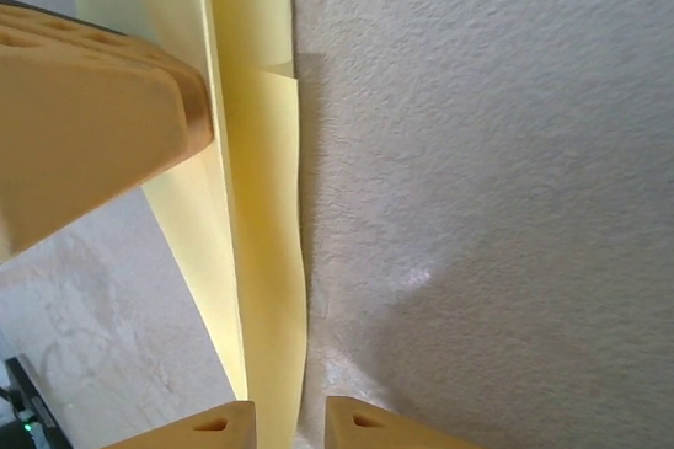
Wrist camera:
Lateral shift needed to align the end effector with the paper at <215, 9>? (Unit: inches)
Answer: From here, 0.6 inches left.
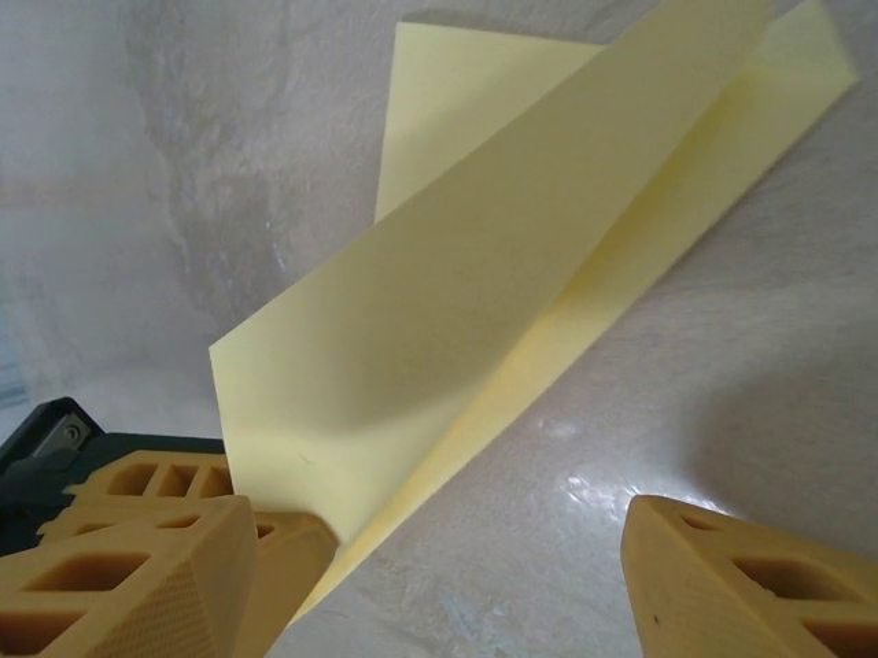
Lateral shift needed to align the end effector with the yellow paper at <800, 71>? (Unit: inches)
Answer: From here, 1.9 inches right.
